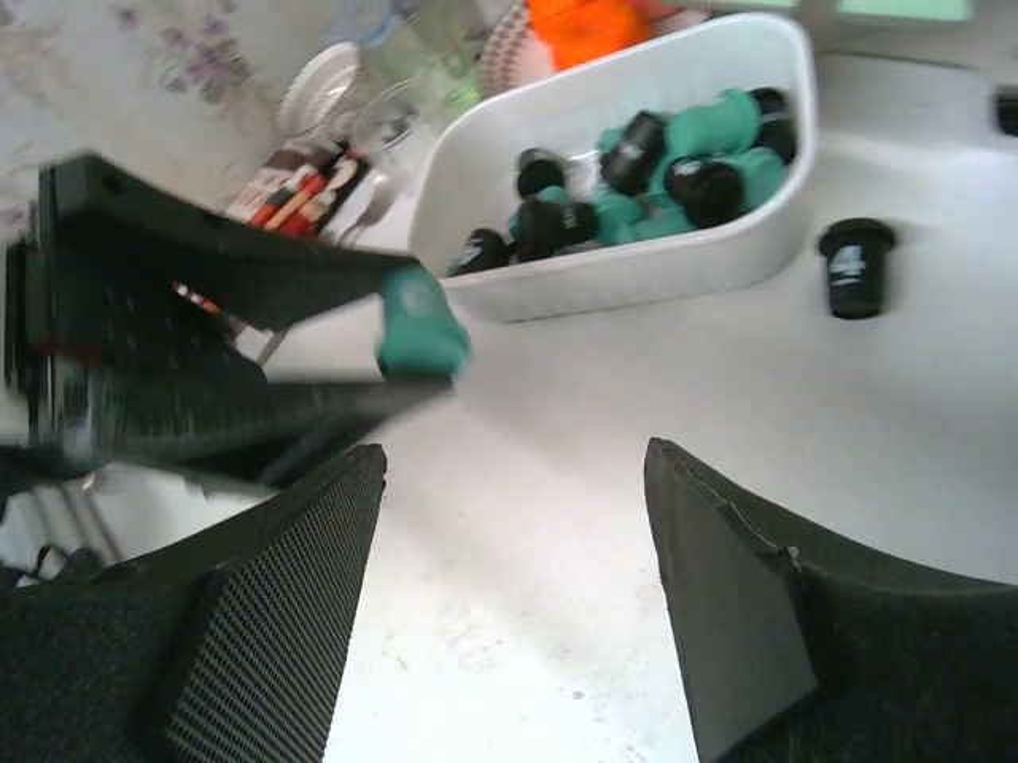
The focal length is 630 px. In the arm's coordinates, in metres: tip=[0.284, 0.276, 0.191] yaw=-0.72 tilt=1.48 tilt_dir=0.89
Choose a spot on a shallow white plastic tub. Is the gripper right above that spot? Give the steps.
Shallow white plastic tub: at (748, 51)
Where the gripper would land: (688, 621)
Error right in the image ≈ 0.099 m
Error up in the image ≈ 0.290 m
Image right, in the arm's axes = (cos(yaw), sin(yaw)) = (cos(-0.72), sin(-0.72)) = (0.752, -0.659)
Image up, in the arm's axes = (-sin(yaw), cos(yaw)) = (0.659, 0.752)
Move = error right × image right + error up × image up = 0.099 × (0.752, -0.659) + 0.290 × (0.659, 0.752) = (0.266, 0.153) m
Goal = tip + move = (0.284, 0.276) + (0.266, 0.153) = (0.550, 0.429) m
Distance to move = √(0.266² + 0.153²) = 0.307 m
Lined up (within 0.02 m)? 0.307 ≥ 0.02, so no
